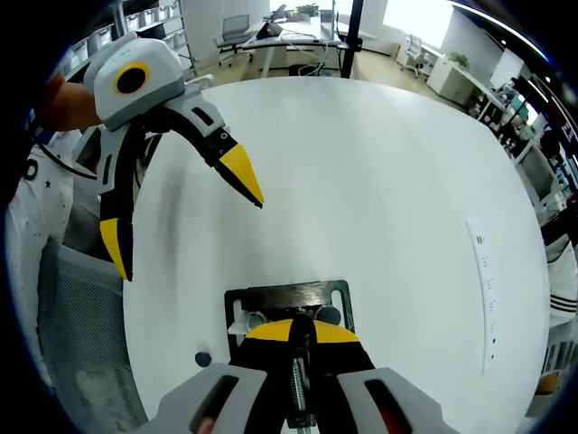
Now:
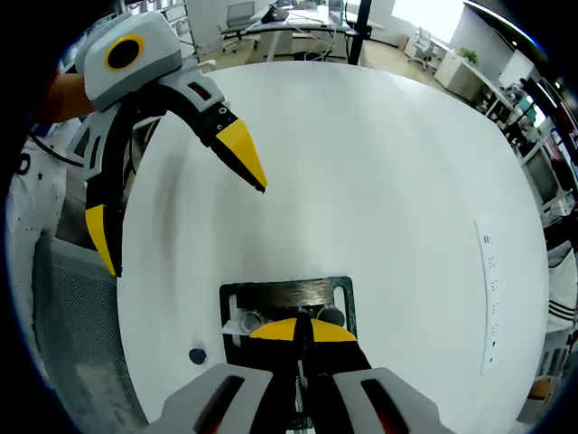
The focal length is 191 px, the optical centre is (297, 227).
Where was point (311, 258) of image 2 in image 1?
[308, 262]
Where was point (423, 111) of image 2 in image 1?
[412, 119]
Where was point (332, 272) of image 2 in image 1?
[330, 276]
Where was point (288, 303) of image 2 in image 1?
[289, 304]
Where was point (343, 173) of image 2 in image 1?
[336, 183]
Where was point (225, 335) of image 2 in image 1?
[230, 336]
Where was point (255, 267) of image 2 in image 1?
[255, 272]
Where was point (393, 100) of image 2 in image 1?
[383, 111]
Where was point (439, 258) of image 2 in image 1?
[432, 258]
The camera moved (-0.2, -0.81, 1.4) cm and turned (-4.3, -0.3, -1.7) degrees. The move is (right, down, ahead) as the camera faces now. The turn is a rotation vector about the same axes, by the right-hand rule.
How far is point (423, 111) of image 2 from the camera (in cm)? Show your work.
In image 1: (412, 119)
Lens distortion: too large to triangulate
Depth by eye: about 29.8 cm
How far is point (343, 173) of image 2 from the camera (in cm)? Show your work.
In image 1: (336, 183)
Lens distortion: small
Corrected for the turn = (336, 183) rotated by (4.3, 0.3, 1.7) degrees = (339, 169)
Disparity in x = 339 - 343 = -4 px, too small to triangulate
Depth by eye: about 23.1 cm
